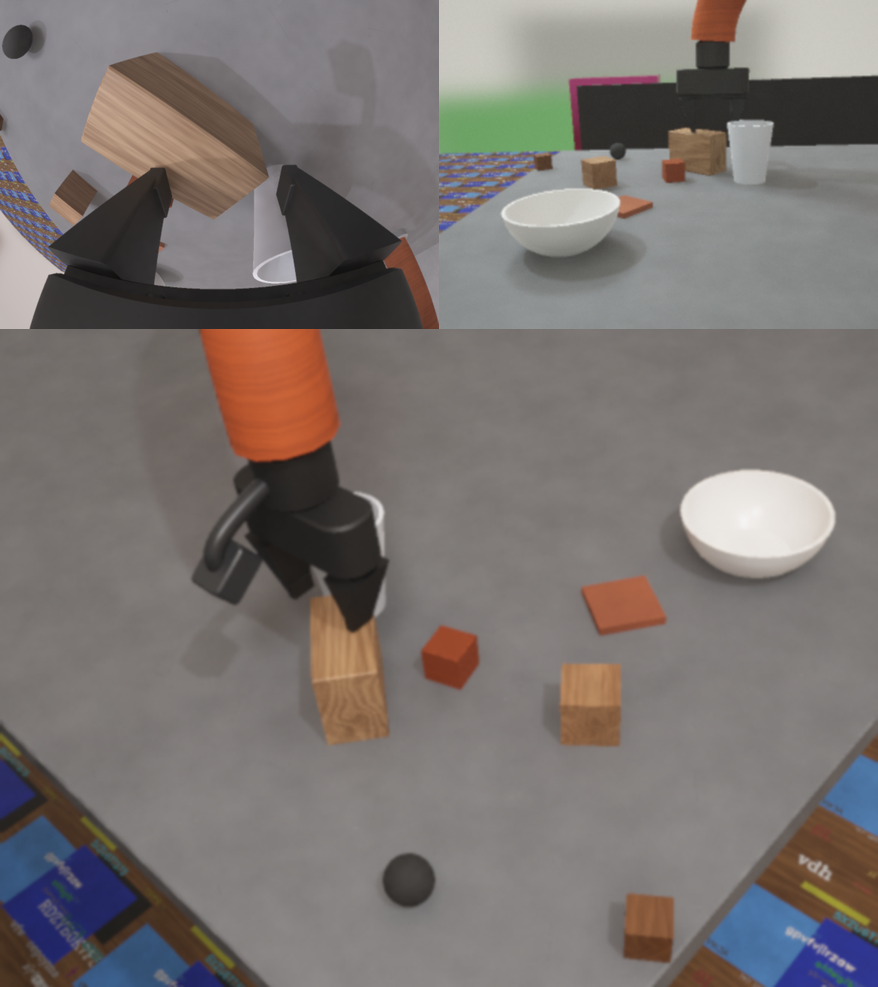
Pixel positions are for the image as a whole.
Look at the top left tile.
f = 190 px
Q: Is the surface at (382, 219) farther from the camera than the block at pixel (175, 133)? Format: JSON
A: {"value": true}
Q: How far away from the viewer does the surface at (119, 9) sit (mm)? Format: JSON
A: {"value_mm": 95}
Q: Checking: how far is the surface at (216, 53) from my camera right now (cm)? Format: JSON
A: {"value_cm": 12.0}
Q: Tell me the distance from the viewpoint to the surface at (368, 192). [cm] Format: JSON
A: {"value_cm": 20.3}
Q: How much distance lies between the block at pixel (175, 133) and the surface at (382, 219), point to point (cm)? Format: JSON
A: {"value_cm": 36.8}
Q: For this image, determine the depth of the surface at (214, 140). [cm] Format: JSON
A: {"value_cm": 8.5}
